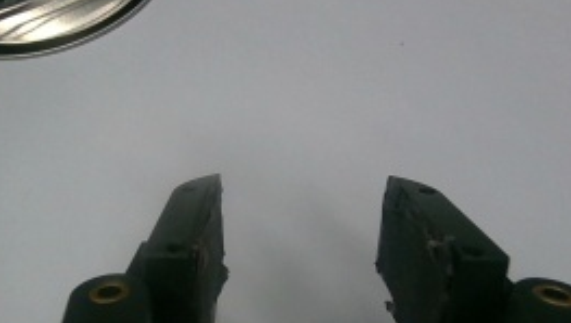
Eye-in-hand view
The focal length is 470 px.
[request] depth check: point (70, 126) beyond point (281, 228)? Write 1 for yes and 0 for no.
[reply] 1
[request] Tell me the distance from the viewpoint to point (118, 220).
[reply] 18.3 cm
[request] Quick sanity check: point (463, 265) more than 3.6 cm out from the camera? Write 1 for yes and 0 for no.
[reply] 1
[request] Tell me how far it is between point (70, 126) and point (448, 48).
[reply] 18.3 cm
